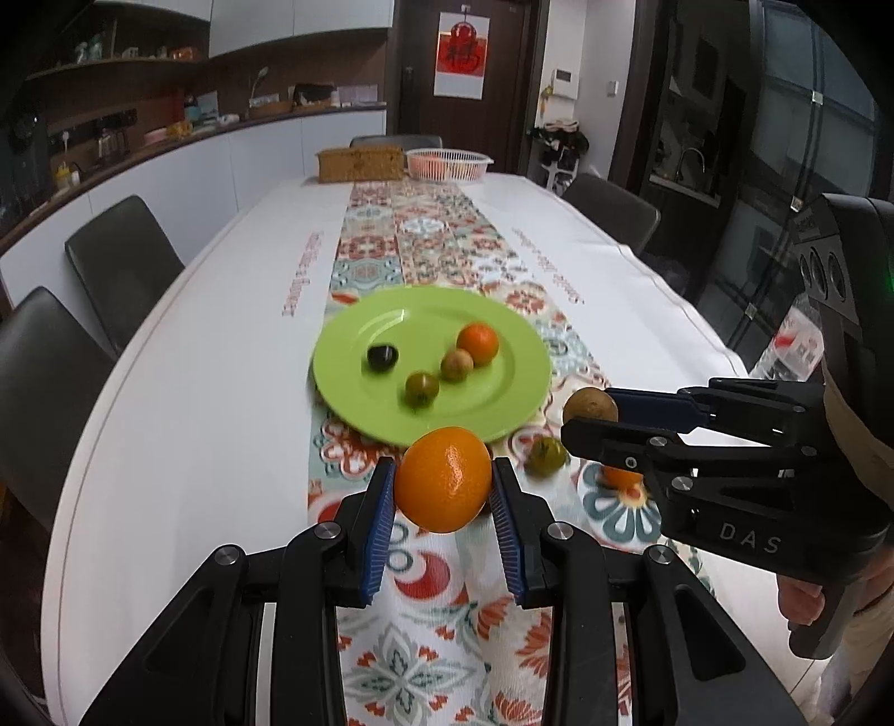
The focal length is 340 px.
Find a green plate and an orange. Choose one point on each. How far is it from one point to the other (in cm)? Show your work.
Green plate: at (420, 321), depth: about 36.5 cm
Orange: at (442, 479), depth: about 10.2 cm
Gap in the image plane: about 9.6 cm
Depth gap = 36.5 - 10.2 = 26.3 cm
Total distance = sqrt(gap in the image plane^2 + depth gap^2) = sqrt(9.6^2 + 26.3^2) = 28.0 cm
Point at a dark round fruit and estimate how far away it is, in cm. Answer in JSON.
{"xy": [380, 356], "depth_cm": 29.6}
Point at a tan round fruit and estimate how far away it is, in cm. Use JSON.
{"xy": [588, 401], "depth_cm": 15.0}
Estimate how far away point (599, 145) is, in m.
1.554
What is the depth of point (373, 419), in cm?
25.7
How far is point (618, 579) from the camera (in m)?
0.061
